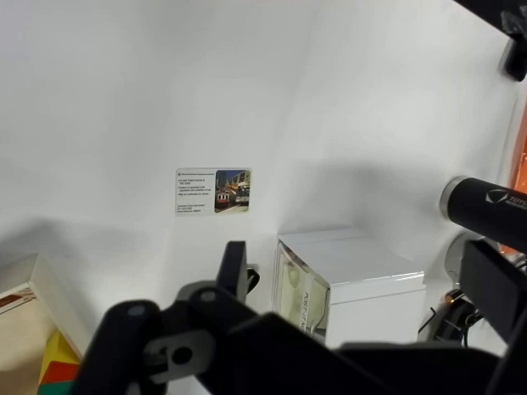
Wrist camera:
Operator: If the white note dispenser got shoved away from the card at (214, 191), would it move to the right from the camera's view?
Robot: yes
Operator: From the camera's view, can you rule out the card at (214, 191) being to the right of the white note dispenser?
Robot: yes
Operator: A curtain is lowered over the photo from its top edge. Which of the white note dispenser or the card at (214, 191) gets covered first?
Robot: the card
